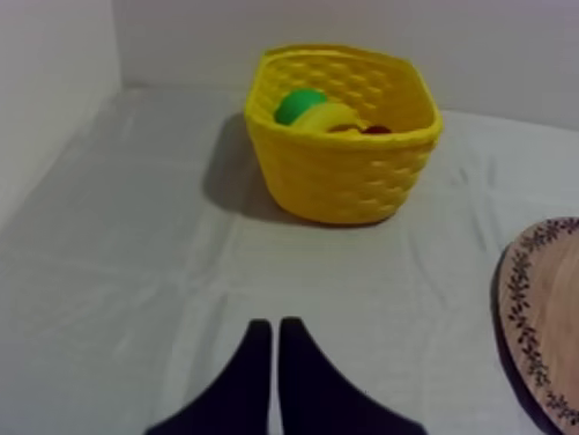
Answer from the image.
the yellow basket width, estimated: 17.3 centimeters
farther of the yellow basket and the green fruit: the green fruit
